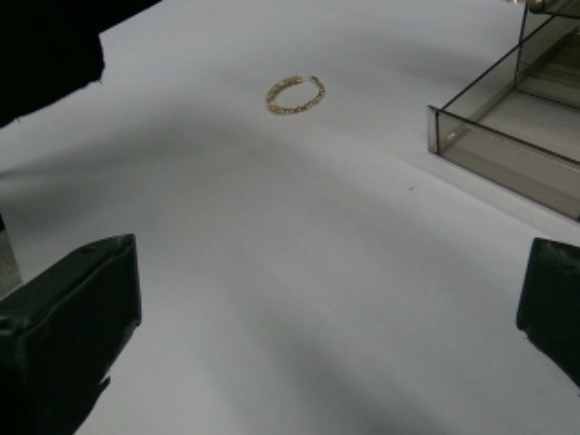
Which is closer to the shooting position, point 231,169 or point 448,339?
point 448,339

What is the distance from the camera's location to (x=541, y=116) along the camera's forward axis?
0.682ft

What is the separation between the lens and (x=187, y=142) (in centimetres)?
28.6

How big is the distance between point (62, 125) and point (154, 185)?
0.556 ft

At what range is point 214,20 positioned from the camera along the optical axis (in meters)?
0.430

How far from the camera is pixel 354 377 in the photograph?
0.149 metres

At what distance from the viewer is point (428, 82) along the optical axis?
0.834 feet

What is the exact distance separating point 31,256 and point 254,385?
18.1cm

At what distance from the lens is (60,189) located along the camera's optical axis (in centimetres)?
29.2

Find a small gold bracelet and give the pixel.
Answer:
(294, 93)

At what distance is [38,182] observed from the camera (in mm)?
307

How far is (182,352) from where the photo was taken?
6.92 inches

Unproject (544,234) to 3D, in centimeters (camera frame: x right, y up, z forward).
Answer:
(10.7, -0.7, 16.5)

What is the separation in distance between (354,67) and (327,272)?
0.175 metres

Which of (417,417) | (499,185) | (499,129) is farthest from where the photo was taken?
(499,129)

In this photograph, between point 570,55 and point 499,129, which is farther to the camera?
point 570,55

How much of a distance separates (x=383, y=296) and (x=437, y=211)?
0.052 metres

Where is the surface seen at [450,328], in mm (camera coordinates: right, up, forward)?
(61, -43, 151)
